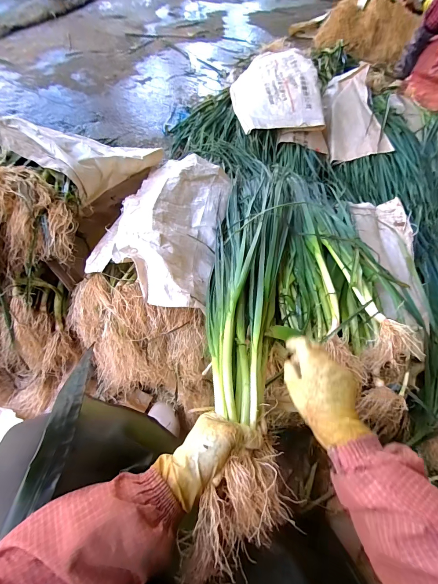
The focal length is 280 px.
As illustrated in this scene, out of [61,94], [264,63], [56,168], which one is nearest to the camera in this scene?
[56,168]

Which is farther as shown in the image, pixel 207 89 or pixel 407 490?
pixel 207 89

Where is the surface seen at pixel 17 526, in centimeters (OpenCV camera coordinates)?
(-19.0, 22.1, 26.6)

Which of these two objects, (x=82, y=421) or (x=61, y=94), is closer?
(x=82, y=421)

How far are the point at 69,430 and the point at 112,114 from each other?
5.636 feet

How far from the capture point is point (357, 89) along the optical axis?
119.5cm

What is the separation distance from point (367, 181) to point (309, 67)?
19.42 inches

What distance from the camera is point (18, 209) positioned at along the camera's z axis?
1.848ft

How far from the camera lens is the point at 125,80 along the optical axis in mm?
1751

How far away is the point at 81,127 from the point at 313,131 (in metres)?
1.145

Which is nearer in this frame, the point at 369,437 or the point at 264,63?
the point at 369,437

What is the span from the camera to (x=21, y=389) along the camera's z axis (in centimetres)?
69.2

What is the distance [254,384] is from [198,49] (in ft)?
8.400

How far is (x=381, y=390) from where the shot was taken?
0.489m

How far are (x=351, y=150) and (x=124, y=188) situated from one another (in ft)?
2.910

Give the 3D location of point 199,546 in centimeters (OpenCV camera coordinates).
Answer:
(-2.1, 28.2, 31.3)

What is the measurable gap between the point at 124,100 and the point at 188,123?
23.84 inches

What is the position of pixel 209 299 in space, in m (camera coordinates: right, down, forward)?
(-0.018, 0.014, 0.544)

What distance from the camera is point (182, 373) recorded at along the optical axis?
0.591m

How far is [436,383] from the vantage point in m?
0.696

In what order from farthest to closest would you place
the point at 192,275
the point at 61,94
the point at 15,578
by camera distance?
the point at 61,94, the point at 192,275, the point at 15,578

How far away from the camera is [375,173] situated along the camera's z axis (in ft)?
3.540

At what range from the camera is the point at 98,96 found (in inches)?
64.04
